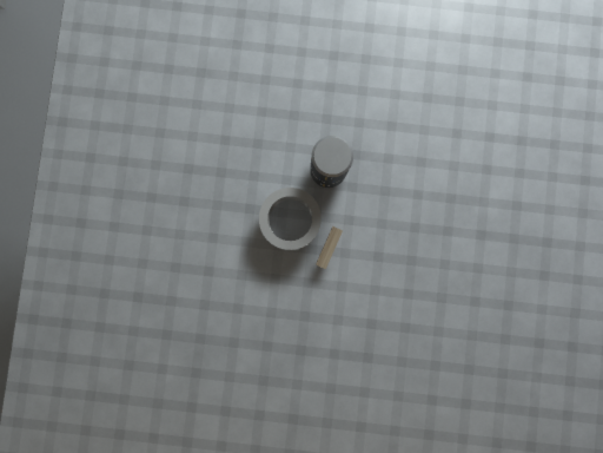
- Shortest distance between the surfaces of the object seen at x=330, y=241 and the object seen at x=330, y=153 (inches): 2.8 inches
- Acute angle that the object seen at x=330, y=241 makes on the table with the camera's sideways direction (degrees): 66°
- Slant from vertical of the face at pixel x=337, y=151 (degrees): 90°
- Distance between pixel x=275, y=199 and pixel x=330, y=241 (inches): 4.7 inches
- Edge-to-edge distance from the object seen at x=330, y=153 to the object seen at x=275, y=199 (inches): 1.1 inches
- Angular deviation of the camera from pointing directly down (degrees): 4°
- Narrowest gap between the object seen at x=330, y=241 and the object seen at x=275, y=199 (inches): 0.8 inches
